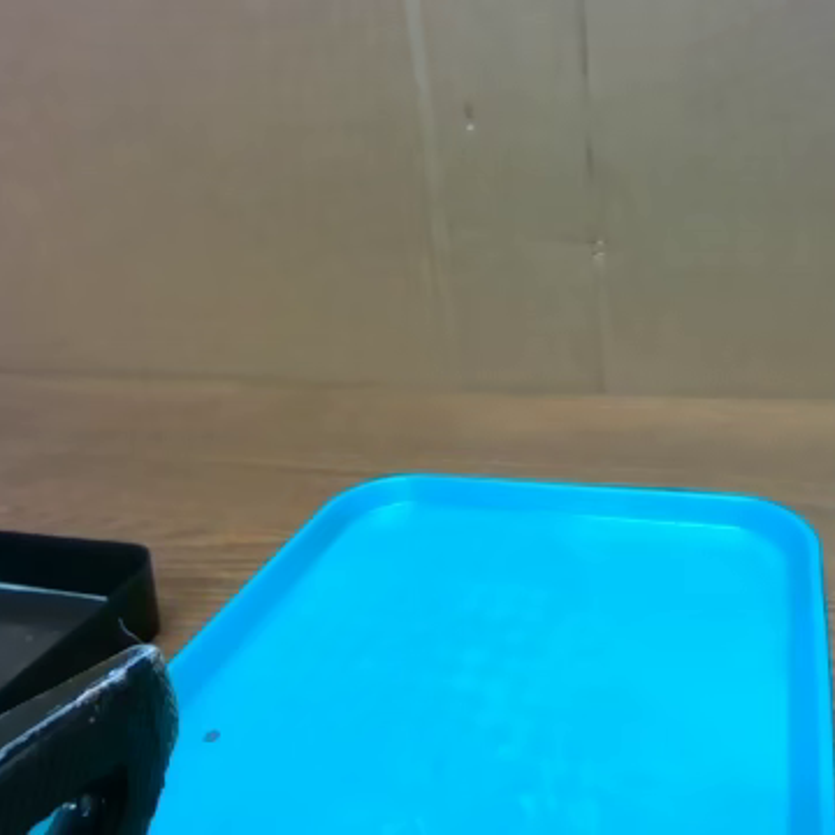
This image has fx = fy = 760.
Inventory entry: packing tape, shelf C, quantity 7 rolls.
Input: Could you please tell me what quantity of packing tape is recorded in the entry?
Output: The entry records 7 rolls of packing tape.
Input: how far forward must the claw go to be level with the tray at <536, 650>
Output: 21.3 cm or so.
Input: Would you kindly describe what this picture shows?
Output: A bright blue tray with rounded corners lies on a wood-grained surface beside a black, shallow open container, with a dark gripper part at the lower left and a plain brownish-grey panel behind.
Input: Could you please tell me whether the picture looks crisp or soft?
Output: Rather soft and slightly blurry.
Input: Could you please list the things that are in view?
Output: A blue tray, a black open container, part of a dark gripper, a wood-grained surface and a brownish-grey backdrop.
